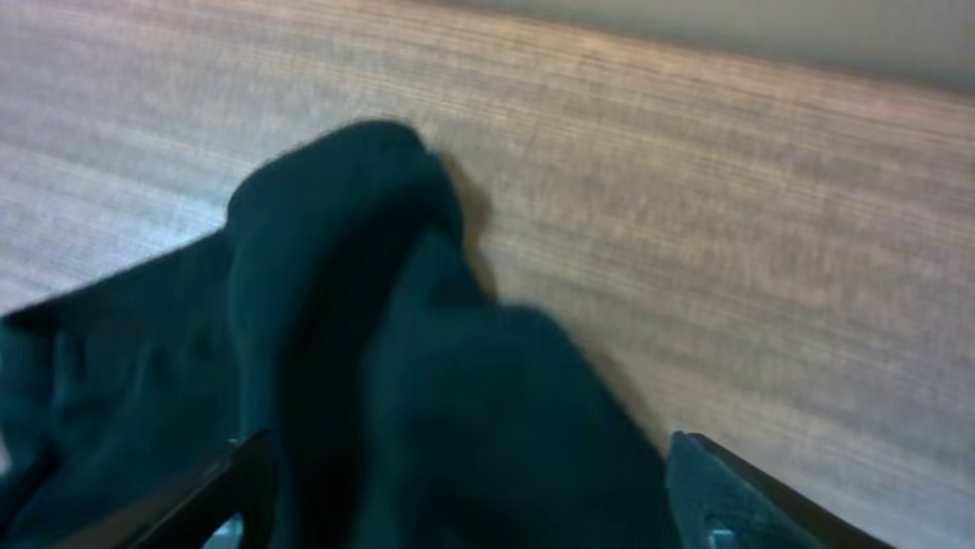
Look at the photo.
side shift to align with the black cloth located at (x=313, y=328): 4.6cm left
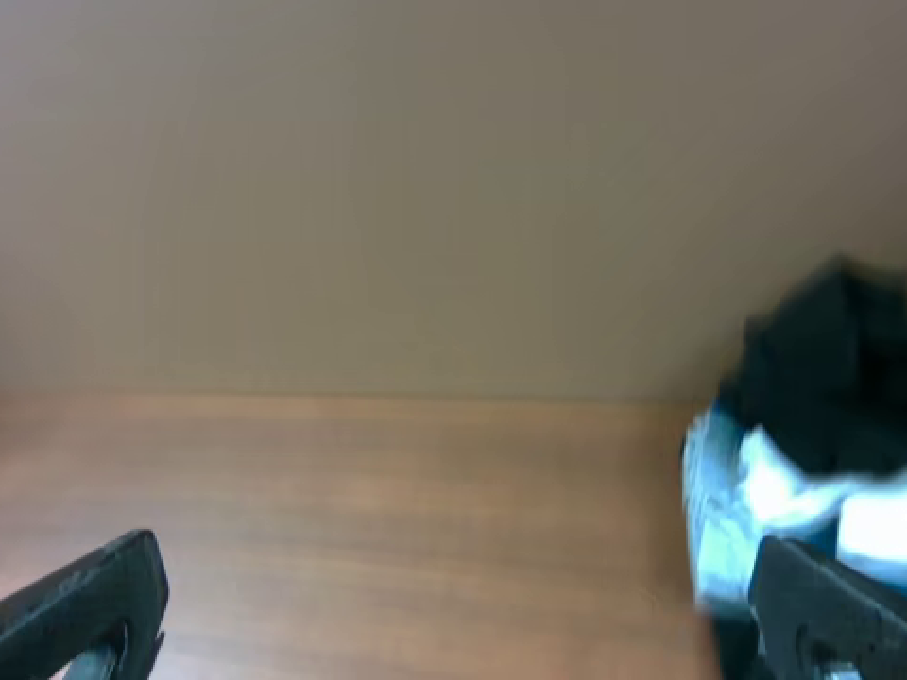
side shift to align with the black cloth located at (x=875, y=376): 24.4cm right
